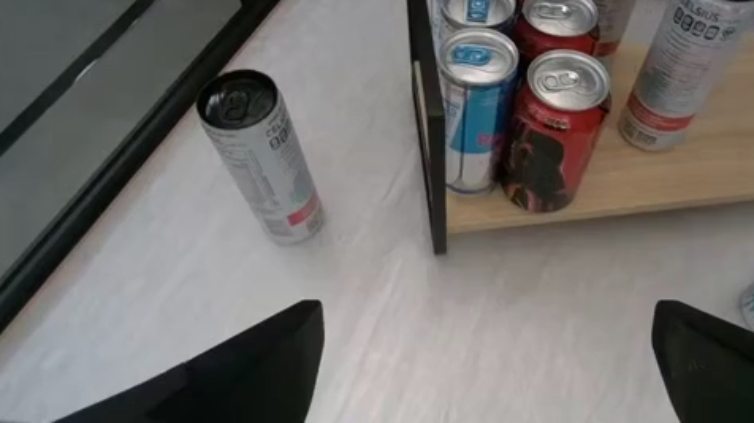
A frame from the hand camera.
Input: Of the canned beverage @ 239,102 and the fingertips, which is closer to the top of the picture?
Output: the canned beverage @ 239,102
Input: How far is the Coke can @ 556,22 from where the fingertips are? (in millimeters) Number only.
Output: 309
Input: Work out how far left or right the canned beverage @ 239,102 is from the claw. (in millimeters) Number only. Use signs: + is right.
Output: -142
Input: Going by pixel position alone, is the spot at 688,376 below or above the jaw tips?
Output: below
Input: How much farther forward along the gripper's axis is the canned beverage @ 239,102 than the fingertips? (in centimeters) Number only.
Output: 25.1
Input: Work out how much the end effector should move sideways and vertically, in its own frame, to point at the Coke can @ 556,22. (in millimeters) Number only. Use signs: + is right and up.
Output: (73, 70)
